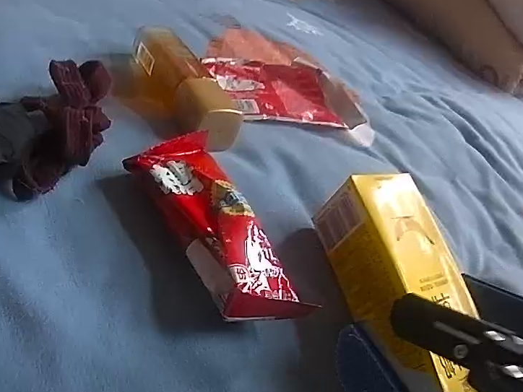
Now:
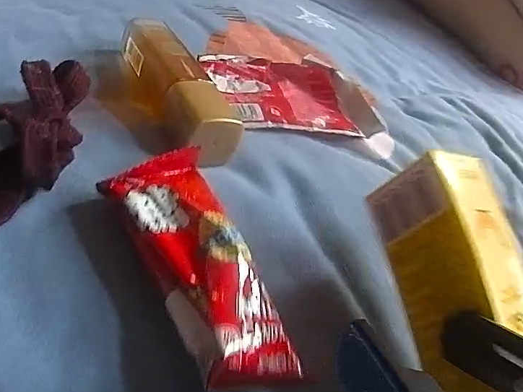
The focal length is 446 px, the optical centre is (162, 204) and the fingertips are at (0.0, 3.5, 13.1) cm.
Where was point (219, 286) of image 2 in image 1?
[231, 235]
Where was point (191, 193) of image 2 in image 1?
[203, 167]
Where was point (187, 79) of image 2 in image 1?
[193, 77]
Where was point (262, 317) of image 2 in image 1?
[266, 261]
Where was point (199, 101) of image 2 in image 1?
[205, 95]
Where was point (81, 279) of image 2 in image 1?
[114, 235]
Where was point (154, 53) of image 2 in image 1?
[163, 55]
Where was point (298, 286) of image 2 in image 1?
[294, 243]
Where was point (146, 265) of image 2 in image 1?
[169, 221]
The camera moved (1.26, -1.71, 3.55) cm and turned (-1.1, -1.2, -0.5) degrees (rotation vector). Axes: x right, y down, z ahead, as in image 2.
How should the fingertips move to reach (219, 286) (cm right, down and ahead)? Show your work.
Match in image 1: (231, 235)
Lens distortion: small
Corrected for the turn = (231, 235) rotated by (1.1, 1.2, 0.5) degrees = (240, 227)
Parallax in y = 227 - 286 = -59 px
Pixels from centre = 227 - 204 = 23 px
Depth = (focal length * move down - pixels from centre * move ahead) / parallax = (446 * (-1.71) - 23 * 3.55) / (-59) = (-762.66 - 81.65) / (-59) = -844.31 / (-59) = 14.3 cm
Right of the camera = (x - centre x) * depth / focal length = (219 - 162) * 14.3 / 446 = 1.8 cm
Down from the camera = (y - centre y) * depth / focal length = (286 - 204) * 14.3 / 446 = 2.6 cm
Offset = (right, down, depth) - fingertips = (1.8, 2.6, 14.3) - (0.0, 3.5, 13.1) = (1.8, -0.9, 1.2) cm
Is that point where the fingertips would close? maybe
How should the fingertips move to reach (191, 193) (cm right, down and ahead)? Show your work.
Match in image 1: (203, 167)
Lens distortion: small
Corrected for the turn = (203, 167) rotated by (1.1, 1.2, 0.5) degrees = (213, 159)
Parallax in y = 159 - 193 = -34 px
Pixels from centre = 159 - 204 = -45 px
Depth = (focal length * move down - pixels from centre * move ahead) / parallax = (446 * (-1.71) - (-45) * 3.55) / (-34) = (-762.66 - (-159.75)) / (-34) = -602.91 / (-34) = 17.7 cm
Right of the camera = (x - centre x) * depth / focal length = (191 - 162) * 17.7 / 446 = 1.2 cm
Down from the camera = (y - centre y) * depth / focal length = (193 - 204) * 17.7 / 446 = -0.4 cm
Offset = (right, down, depth) - fingertips = (1.2, -0.4, 17.7) - (0.0, 3.5, 13.1) = (1.2, -3.9, 4.6) cm
Is that point where the fingertips would close? no
